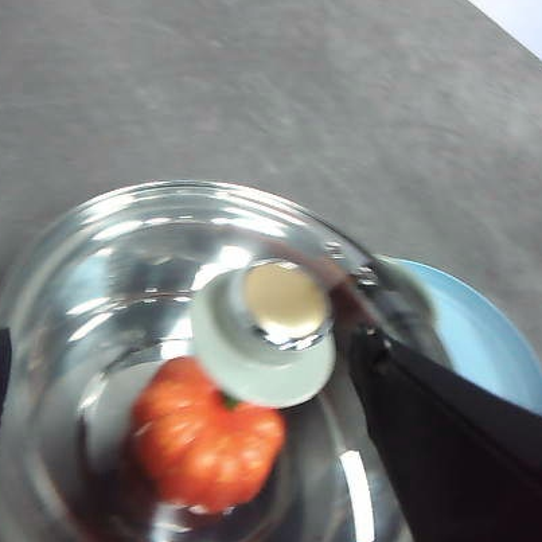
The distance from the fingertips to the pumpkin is 182mm.
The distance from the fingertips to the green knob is 124mm.
